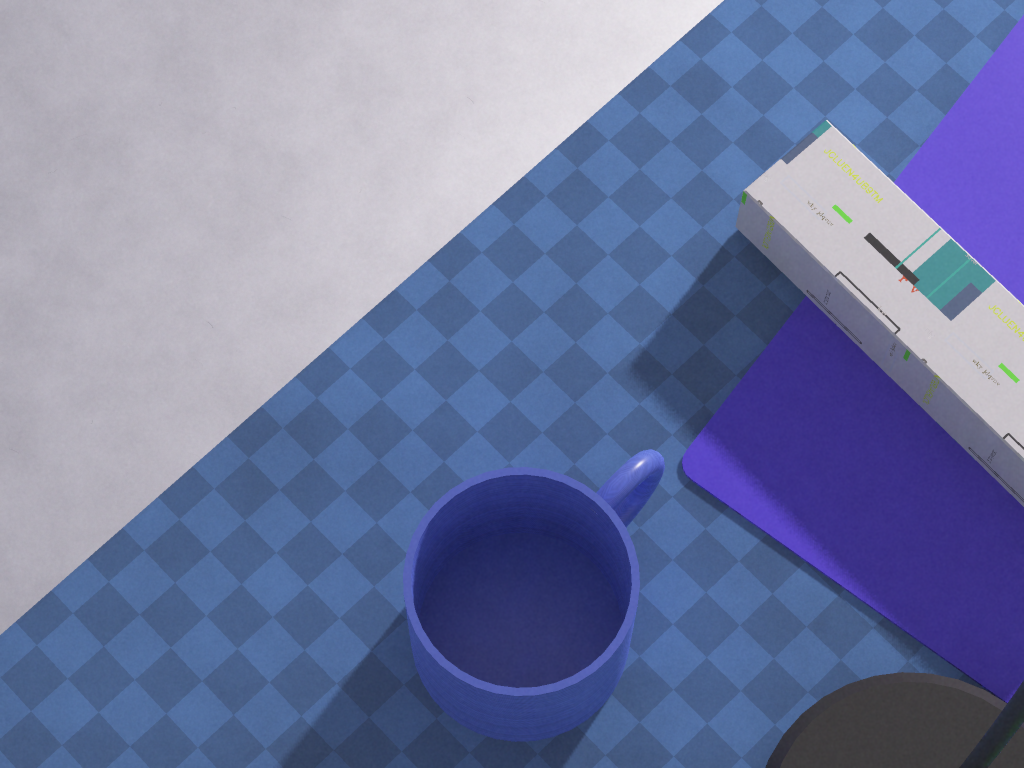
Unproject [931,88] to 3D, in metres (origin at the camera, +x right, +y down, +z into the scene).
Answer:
(0.181, -0.128, 1.061)

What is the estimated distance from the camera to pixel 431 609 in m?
0.976

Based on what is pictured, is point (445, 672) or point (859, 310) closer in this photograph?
point (445, 672)

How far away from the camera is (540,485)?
36.49 inches

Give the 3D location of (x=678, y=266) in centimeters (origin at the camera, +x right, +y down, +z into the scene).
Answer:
(7.0, -4.9, 103.2)

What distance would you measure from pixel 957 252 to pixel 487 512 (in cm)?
21.9

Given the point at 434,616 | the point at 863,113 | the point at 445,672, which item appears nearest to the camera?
the point at 445,672

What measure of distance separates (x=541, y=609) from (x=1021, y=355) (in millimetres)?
216

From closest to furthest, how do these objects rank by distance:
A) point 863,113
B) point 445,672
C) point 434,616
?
point 445,672
point 434,616
point 863,113

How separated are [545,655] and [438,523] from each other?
0.082 metres

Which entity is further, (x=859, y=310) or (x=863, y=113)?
(x=863, y=113)

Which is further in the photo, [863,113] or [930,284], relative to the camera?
[863,113]

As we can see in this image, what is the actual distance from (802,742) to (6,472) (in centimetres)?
112.1

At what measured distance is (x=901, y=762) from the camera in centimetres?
94.1

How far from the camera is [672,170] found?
104.8 centimetres

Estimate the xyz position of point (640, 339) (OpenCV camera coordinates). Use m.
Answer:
(0.053, -0.019, 1.021)

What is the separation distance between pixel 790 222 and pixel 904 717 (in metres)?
0.204

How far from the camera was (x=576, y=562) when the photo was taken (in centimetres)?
98.3

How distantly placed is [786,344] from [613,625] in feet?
0.463

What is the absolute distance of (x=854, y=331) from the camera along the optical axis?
1009 mm

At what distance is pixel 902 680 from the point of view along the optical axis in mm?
953

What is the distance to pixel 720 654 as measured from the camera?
38.36 inches

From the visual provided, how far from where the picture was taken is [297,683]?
0.970 meters
